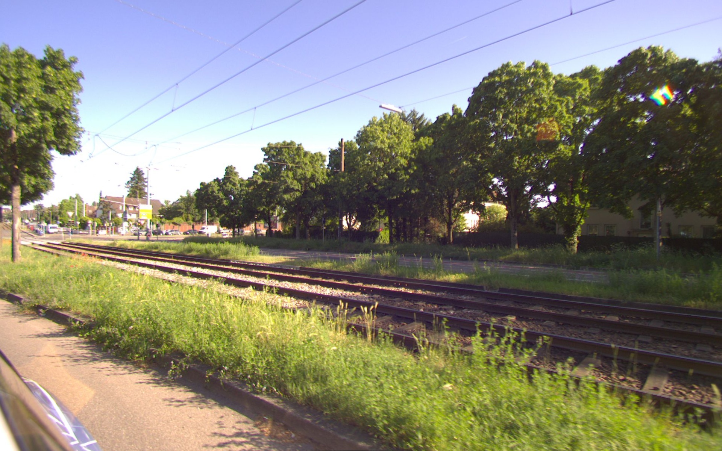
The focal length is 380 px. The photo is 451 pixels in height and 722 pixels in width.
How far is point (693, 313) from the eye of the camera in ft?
23.1

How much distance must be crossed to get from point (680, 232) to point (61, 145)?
145ft

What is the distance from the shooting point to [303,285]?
11.4 meters

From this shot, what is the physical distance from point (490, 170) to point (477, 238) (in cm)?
1955

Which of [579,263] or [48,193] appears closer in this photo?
[579,263]

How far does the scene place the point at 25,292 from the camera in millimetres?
8358

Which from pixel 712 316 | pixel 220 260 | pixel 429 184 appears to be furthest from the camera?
pixel 429 184

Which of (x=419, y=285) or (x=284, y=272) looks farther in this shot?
(x=284, y=272)

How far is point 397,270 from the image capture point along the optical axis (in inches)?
498

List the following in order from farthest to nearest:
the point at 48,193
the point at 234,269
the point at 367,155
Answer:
the point at 367,155 → the point at 48,193 → the point at 234,269

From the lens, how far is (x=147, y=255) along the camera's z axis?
26.6 metres

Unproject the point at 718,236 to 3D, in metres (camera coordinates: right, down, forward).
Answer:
(30.50, 0.97, 31.48)

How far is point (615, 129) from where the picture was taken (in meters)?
19.5

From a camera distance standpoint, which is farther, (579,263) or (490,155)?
(490,155)

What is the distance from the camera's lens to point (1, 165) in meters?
14.2

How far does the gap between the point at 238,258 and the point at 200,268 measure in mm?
2998

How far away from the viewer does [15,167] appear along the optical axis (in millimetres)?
15435

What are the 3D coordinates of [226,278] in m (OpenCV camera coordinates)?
(-4.55, 1.86, 13.26)

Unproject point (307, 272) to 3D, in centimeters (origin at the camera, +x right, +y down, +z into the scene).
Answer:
(-189, 187, 1498)

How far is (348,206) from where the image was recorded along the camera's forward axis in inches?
1499

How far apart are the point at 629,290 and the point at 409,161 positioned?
97.7 ft

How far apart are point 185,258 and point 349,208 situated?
1590 centimetres

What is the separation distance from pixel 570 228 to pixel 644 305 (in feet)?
91.2
